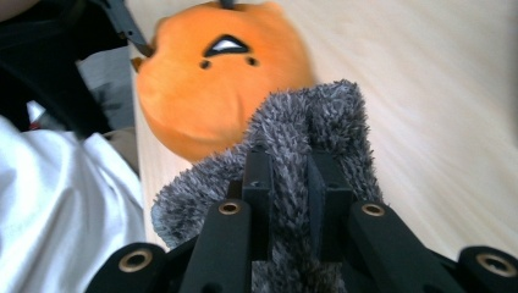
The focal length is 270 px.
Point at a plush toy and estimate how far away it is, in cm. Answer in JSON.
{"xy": [229, 57], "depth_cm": 15.2}
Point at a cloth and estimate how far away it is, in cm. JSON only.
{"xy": [71, 198], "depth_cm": 27.5}
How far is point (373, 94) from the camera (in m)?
0.23
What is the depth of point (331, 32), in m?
0.29
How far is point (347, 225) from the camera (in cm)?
7.2
